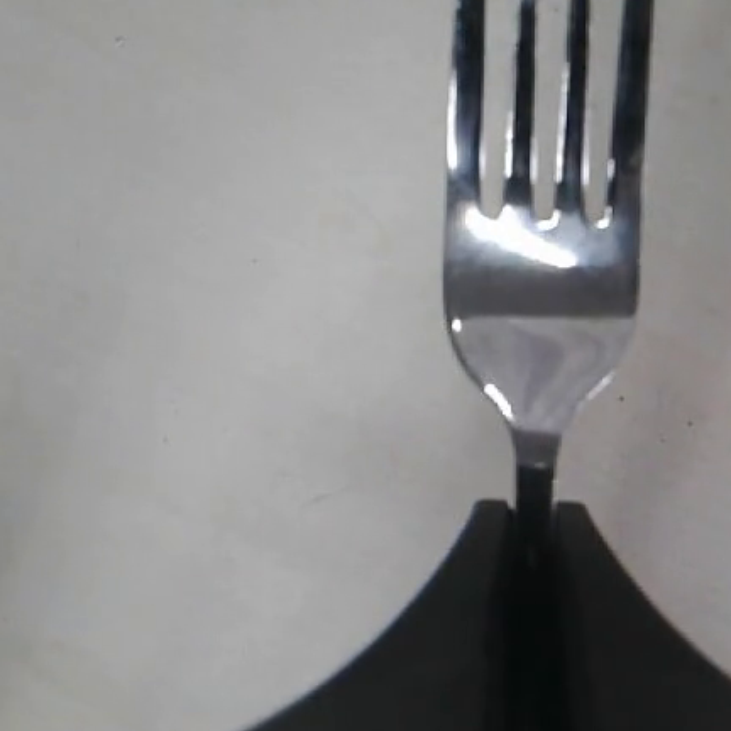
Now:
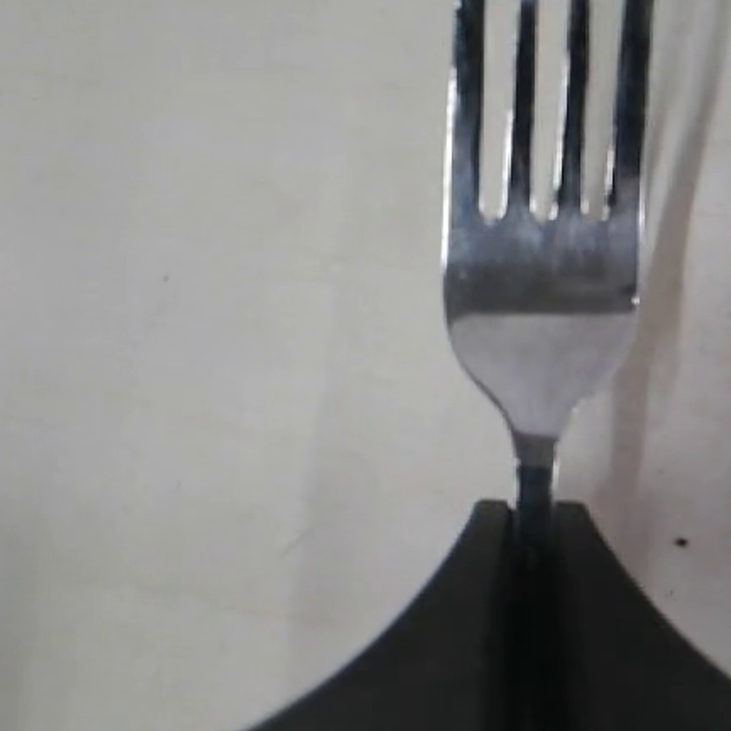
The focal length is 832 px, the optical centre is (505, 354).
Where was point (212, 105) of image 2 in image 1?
[334, 130]
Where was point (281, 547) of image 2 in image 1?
[303, 505]
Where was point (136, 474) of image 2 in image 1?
[175, 415]
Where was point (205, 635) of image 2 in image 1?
[211, 561]
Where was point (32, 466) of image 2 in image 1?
[62, 382]
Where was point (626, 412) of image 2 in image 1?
[607, 469]
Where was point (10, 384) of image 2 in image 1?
[55, 303]
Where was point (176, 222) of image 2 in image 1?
[273, 215]
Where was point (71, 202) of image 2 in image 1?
[167, 160]
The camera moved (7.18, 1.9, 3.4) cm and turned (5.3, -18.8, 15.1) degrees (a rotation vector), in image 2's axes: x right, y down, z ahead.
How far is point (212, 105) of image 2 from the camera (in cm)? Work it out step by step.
Same point in image 1: (334, 130)
Lens distortion: small
Without the rotation = (334, 130) rotated by (-5.3, 18.8, -15.1) degrees = (567, 229)
Parallax in x = 567 - 212 = 355 px
Pixels from centre = 567 - 505 = 62 px
Depth = (focal length * move right - pixels from centre * move ahead) / parallax = (832 * 7.18 - 62 * 3.4) / 355 = (5973.76 - 210.8) / 355 = 5762.96 / 355 = 16.2 cm
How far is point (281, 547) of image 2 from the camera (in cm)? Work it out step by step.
Same point in image 1: (303, 505)
Lens distortion: small
Without the rotation = (303, 505) rotated by (-5.3, 18.8, -15.1) degrees = (632, 595)
Parallax in x = 632 - 281 = 351 px
Pixels from centre = 632 - 505 = 127 px
Depth = (focal length * move right - pixels from centre * move ahead) / parallax = (832 * 7.18 - 127 * 3.4) / 351 = (5973.76 - 431.8) / 351 = 5541.96 / 351 = 15.8 cm
